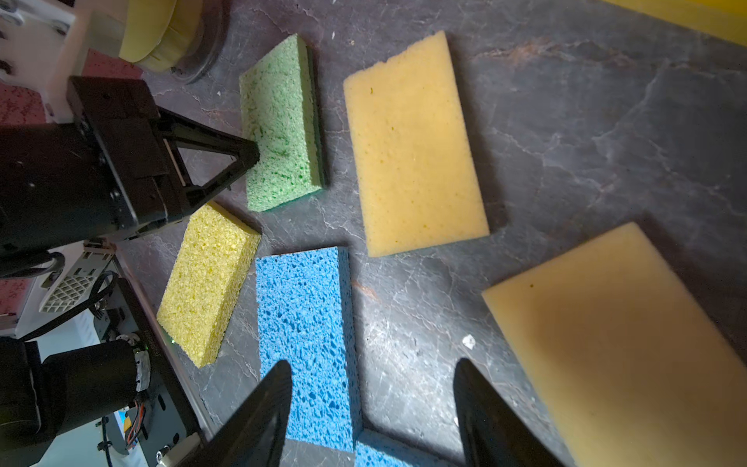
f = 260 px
Prompt: Along the image's horizontal axis, which side of the jaws does the green sponge at 278,106 fall on?
1) right
2) left
Response: 2) left

Prompt: To line up with the yellow sponge at 219,245, should the gripper head left or head right?
1) left
2) right
Response: 1) left

Prompt: To head to the green sponge at 278,106, should the yellow sponge at 219,245 move down or up in the image?
1) down
2) up
Response: 2) up

